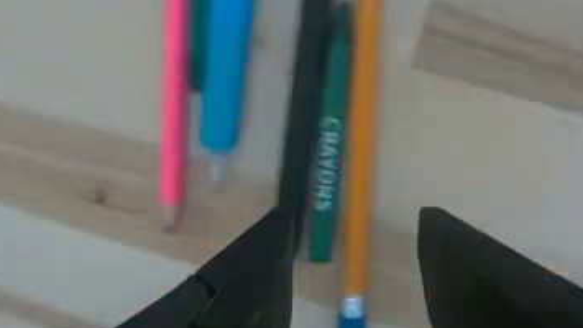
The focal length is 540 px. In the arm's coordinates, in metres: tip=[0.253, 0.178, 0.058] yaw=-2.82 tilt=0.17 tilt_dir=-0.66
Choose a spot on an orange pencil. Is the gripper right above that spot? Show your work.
Orange pencil: pixel (362, 86)
Where the gripper would land: (359, 150)
Offset right in the picture ≈ 0.000 m
Offset up in the picture ≈ 0.021 m
Picture right, in the arm's axes = (cos(yaw), sin(yaw)) = (cos(-2.82), sin(-2.82)) = (-0.949, -0.316)
Picture up, in the arm's axes = (-sin(yaw), cos(yaw)) = (0.316, -0.949)
Move = offset right × picture right + offset up × picture up = 0.000 × (-0.949, -0.316) + 0.021 × (0.316, -0.949) = (0.007, -0.020) m
Goal = tip + move = (0.253, 0.178) + (0.007, -0.020) = (0.260, 0.158) m
Distance to move = √(0.007² + (-0.020)²) = 0.021 m
Lined up (within 0.02 m)? 0.021 ≥ 0.02, so no
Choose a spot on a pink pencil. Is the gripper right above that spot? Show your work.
Pink pencil: pixel (176, 13)
Where the gripper would land: (359, 150)
Offset right in the picture ≈ -0.060 m
Offset up in the picture ≈ 0.043 m
Picture right, in the arm's axes = (cos(yaw), sin(yaw)) = (cos(-2.82), sin(-2.82)) = (-0.949, -0.316)
Picture up, in the arm's axes = (-sin(yaw), cos(yaw)) = (0.316, -0.949)
Move = offset right × picture right + offset up × picture up = -0.060 × (-0.949, -0.316) + 0.043 × (0.316, -0.949) = (0.071, -0.022) m
Goal = tip + move = (0.253, 0.178) + (0.071, -0.022) = (0.324, 0.156) m
Distance to move = √(0.071² + (-0.022)²) = 0.074 m
Lined up (within 0.02 m)? 0.074 ≥ 0.02, so no
